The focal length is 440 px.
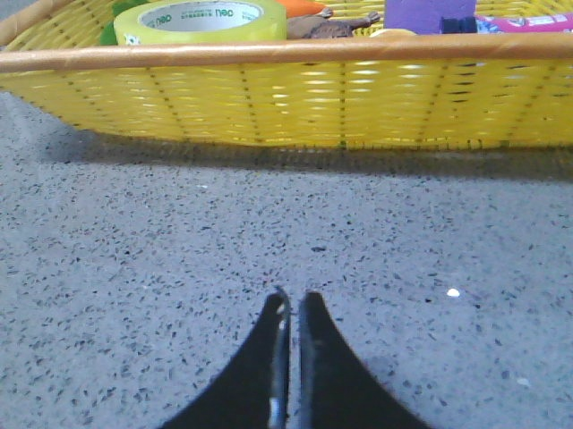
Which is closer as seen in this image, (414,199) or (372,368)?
(372,368)

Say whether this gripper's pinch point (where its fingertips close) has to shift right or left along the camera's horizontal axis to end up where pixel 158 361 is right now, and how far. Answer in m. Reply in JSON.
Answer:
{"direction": "left", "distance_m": 0.047}

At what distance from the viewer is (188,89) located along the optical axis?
0.700ft

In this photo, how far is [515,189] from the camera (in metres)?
0.22

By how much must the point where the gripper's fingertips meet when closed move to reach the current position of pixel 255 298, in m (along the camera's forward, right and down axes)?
(0.056, -0.014, 0.005)

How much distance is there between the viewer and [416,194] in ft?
0.72

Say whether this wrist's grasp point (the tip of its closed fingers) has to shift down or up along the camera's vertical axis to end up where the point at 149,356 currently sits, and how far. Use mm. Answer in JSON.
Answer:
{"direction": "down", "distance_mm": 21}

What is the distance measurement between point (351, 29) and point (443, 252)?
217 mm

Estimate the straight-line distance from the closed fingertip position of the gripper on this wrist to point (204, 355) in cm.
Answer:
5.3

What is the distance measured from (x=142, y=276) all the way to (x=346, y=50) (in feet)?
0.42

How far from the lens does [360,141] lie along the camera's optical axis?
0.24 meters

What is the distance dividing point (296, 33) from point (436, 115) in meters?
0.17

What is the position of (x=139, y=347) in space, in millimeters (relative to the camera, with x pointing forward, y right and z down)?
(158, -54, 51)

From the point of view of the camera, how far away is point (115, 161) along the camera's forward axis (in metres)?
0.26

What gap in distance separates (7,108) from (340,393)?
1.145ft

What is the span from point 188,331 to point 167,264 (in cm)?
3.8

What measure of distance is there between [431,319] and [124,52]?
17.0cm

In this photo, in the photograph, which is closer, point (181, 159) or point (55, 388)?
point (55, 388)

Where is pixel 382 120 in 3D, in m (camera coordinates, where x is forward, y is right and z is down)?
(0.220, 0.047, -0.043)

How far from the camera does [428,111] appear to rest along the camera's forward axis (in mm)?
210

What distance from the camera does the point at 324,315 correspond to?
0.10m

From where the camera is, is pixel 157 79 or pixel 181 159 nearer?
pixel 157 79

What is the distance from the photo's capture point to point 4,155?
27.1 centimetres

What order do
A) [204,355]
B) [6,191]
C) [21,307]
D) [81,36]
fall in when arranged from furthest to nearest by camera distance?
[81,36] > [6,191] > [21,307] > [204,355]

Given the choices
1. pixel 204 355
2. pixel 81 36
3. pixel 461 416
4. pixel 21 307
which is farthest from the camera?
pixel 81 36

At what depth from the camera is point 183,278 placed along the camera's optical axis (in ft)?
0.60

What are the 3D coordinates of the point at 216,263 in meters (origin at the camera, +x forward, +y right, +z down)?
(0.189, -0.032, 0.025)
